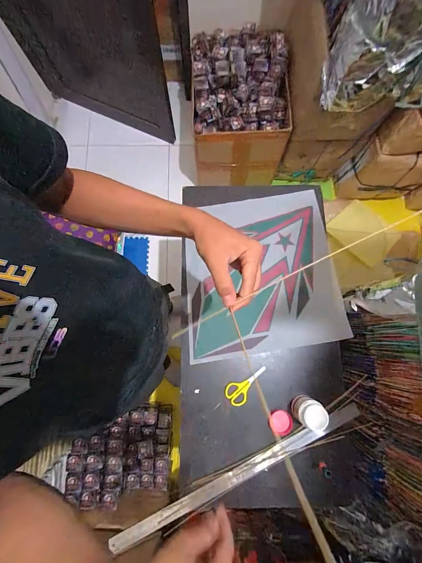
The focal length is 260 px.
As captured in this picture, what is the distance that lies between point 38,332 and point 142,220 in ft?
0.693

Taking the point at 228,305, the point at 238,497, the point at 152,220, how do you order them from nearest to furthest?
the point at 228,305, the point at 152,220, the point at 238,497

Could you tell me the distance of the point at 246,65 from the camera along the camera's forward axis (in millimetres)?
1166

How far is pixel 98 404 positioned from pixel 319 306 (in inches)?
21.46

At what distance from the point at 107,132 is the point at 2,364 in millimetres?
1854

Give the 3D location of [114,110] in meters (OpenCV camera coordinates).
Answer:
(-0.602, -1.064, 1.590)

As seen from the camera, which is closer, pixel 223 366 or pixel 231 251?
pixel 231 251

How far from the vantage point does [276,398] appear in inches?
24.22

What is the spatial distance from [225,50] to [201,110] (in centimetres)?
35.1

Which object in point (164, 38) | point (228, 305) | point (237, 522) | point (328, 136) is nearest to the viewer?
point (228, 305)

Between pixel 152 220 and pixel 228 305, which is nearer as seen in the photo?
pixel 228 305

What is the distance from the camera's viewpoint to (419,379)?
21.05 inches

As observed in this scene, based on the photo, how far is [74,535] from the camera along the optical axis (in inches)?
11.52

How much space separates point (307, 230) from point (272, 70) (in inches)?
37.12

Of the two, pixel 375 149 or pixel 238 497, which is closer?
pixel 238 497

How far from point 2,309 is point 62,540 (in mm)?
290

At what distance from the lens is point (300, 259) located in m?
0.682

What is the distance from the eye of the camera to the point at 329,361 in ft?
2.150

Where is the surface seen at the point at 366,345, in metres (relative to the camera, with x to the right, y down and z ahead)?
(0.422, 0.173, 0.691)

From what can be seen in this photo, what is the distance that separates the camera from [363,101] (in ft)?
2.842

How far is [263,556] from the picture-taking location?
641mm

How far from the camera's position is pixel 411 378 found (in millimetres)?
556

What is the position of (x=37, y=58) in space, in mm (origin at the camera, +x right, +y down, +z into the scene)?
(-953, -1228, 1405)
